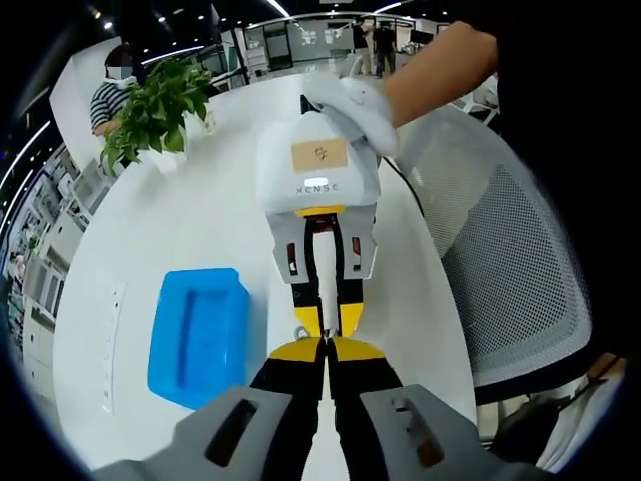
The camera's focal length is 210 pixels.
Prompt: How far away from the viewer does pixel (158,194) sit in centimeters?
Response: 44.8 cm.

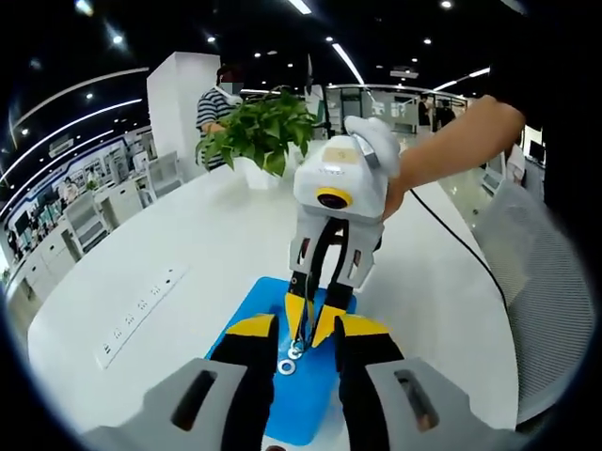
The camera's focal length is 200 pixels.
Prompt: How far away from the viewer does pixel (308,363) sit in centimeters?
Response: 18.4 cm.

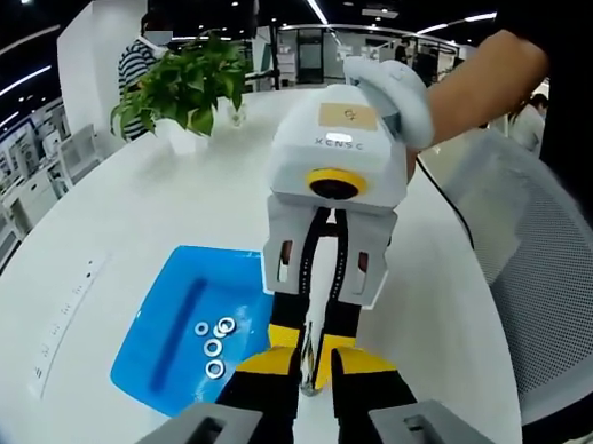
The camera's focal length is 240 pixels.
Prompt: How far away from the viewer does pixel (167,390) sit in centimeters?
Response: 16.3 cm.

